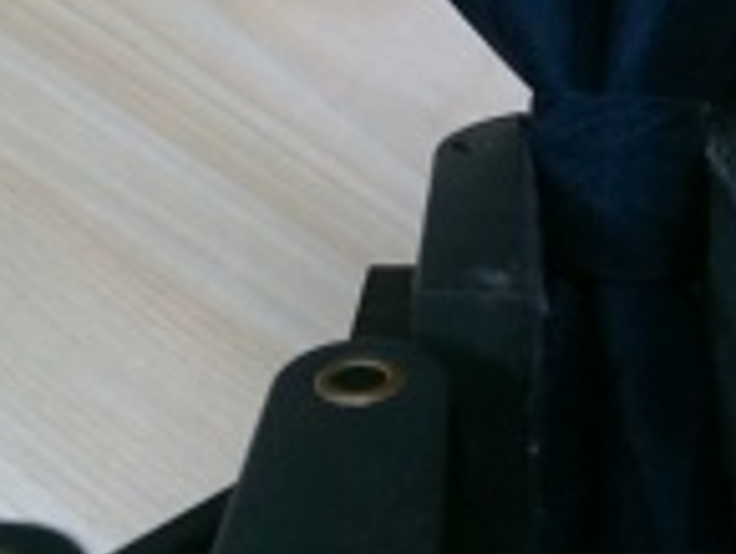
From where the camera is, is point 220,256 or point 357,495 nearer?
point 357,495

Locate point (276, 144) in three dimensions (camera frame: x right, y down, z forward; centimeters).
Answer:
(-1.7, -2.7, 22.2)

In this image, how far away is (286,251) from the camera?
21.6cm

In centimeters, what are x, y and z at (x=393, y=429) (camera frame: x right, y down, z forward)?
(0.2, 0.9, 7.0)

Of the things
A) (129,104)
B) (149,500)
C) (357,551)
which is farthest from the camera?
(129,104)

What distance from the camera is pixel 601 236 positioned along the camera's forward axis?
9.4 cm

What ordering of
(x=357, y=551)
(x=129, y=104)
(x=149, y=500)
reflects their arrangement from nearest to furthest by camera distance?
(x=357, y=551) → (x=149, y=500) → (x=129, y=104)

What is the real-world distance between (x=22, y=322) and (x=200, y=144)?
0.048 meters

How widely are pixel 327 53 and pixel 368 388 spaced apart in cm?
15.6

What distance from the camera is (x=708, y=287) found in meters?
0.093

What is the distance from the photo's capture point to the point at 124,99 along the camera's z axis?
232mm

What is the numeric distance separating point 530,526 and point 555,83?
37mm

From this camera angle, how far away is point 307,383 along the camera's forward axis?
7.5cm

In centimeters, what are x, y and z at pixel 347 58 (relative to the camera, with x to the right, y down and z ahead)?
(-0.4, -4.4, 22.2)

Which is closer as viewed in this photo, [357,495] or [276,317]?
[357,495]

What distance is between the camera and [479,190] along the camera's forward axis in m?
0.091

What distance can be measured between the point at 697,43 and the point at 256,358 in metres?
0.135

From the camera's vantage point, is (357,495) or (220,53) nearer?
(357,495)

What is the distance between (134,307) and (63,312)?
0.047ft

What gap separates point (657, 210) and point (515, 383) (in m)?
0.025

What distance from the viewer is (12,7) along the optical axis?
0.244 metres

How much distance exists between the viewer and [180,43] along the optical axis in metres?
0.232

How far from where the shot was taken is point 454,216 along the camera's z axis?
0.087m
